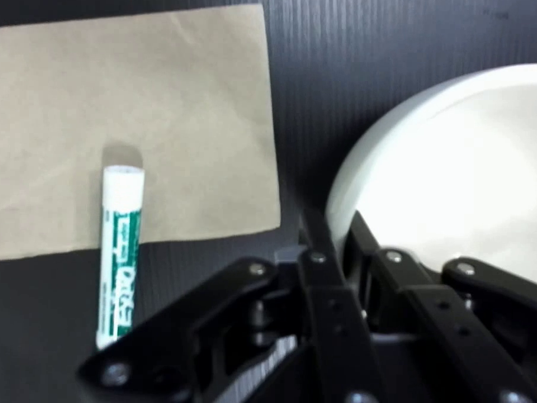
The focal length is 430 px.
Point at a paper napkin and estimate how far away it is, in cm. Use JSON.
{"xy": [93, 113], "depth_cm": 20.3}
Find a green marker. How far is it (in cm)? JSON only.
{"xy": [119, 261], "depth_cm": 20.3}
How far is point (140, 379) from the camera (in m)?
0.083
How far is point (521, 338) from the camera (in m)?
0.108
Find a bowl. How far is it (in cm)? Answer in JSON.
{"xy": [494, 165], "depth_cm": 18.0}
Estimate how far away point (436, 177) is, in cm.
18.4
